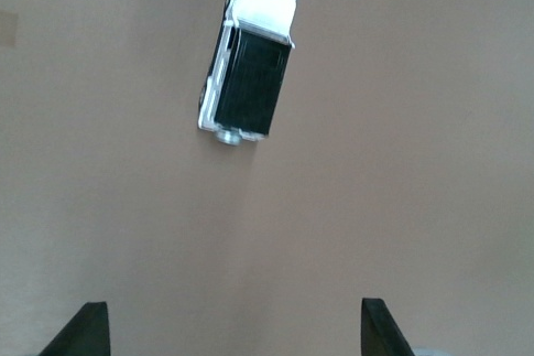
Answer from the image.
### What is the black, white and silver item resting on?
A plain brownish surface

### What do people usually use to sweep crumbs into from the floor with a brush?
A dustpan

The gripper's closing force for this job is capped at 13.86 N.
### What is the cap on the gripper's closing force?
13.86 N

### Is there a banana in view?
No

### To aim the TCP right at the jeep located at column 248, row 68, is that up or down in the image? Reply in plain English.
In the camera picture, the jaws need to travel toward the jeep located at column 248, row 68 by going up.

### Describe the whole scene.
A small object with a dark panel and white and silver parts, resembling a toy vehicle, rests on a plain brownish surface. Two dark gripper fingers show at the bottom edge, and a sliver of something pale is beside the right one.

